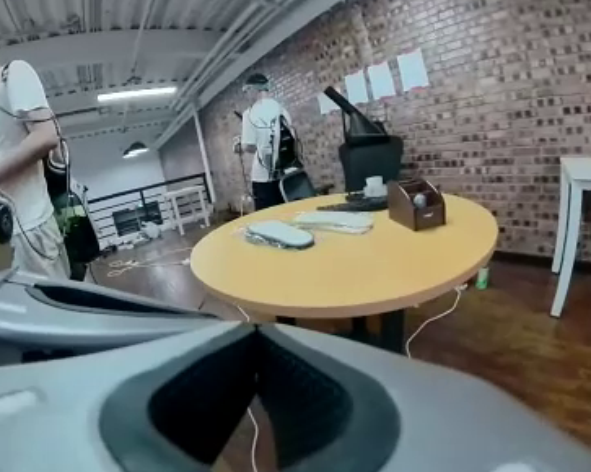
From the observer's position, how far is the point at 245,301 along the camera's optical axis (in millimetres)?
469

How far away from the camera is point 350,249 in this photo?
618mm

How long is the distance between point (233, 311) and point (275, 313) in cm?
145.1

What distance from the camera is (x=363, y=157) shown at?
188.0 cm

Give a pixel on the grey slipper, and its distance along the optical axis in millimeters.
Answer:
(277, 233), 725 millimeters

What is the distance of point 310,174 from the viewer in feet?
9.514

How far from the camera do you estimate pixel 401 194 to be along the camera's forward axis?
67.7cm

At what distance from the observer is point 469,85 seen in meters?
1.397

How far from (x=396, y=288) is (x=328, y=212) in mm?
467

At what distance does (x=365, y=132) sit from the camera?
97.0 cm

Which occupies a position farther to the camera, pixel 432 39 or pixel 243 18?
pixel 243 18

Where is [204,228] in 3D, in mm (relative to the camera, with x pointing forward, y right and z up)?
(4148, -1601, 108)

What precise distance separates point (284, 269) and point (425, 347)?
3.412ft

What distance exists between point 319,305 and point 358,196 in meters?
0.781

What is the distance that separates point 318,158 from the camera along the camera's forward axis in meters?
2.711

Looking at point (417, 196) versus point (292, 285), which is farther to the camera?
point (417, 196)

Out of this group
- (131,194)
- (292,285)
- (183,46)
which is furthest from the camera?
(131,194)

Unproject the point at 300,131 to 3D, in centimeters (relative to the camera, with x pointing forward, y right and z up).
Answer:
(276.3, 8.0, 124.0)
